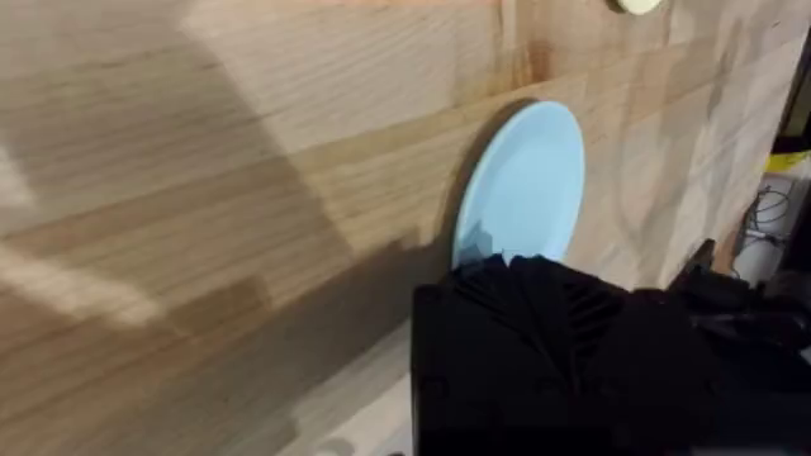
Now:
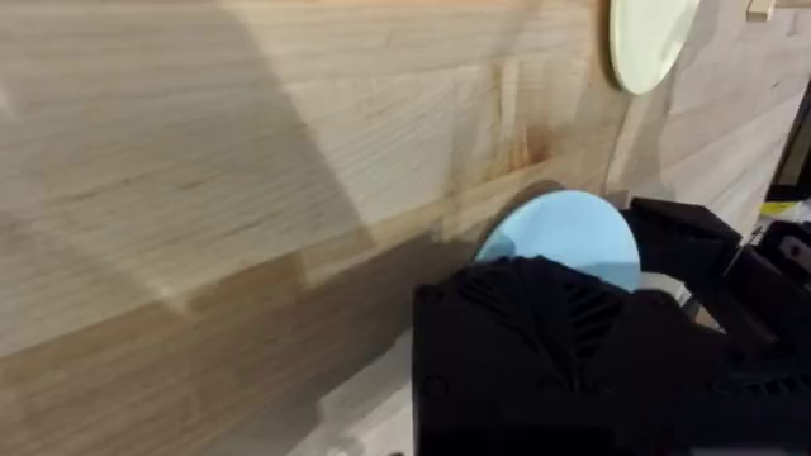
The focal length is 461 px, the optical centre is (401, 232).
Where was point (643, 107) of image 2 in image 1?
[642, 32]
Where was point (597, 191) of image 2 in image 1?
[601, 120]
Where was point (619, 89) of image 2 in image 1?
[617, 8]
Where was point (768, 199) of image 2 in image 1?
[774, 152]
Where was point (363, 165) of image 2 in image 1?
[368, 64]
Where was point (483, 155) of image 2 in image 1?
[486, 66]
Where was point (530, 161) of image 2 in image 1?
[533, 79]
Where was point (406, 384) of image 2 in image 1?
hidden
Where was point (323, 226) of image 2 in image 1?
[334, 125]
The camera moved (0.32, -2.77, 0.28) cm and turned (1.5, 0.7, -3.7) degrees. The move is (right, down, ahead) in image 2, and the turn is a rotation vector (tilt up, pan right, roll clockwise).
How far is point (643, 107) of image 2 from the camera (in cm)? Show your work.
In image 1: (642, 32)
Lens distortion: small
Without the rotation = (642, 32) rotated by (-1.5, -0.7, 3.7) degrees = (644, 63)
Shift in y = 63 − 107 = -44 px
Pixels from centre = 63 − 232 = -169 px
Depth = (focal length × move down − pixels from centre × move ahead) / shift = (461 × (-2.77) − (-169) × 0.28) / (-44) = (-1276.97 − (-47.32)) / (-44) = -1229.65 / (-44) = 27.9 cm
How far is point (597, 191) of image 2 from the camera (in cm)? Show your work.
In image 1: (601, 120)
Lens distortion: small
Without the rotation = (601, 120) rotated by (-1.5, -0.7, 3.7) degrees = (600, 146)
Shift in y = 146 − 191 = -45 px
Pixels from centre = 146 − 232 = -86 px
Depth = (focal length × move down − pixels from centre × move ahead) / shift = (461 × (-2.77) − (-86) × 0.28) / (-45) = (-1276.97 − (-24.08)) / (-45) = -1252.89 / (-45) = 27.8 cm
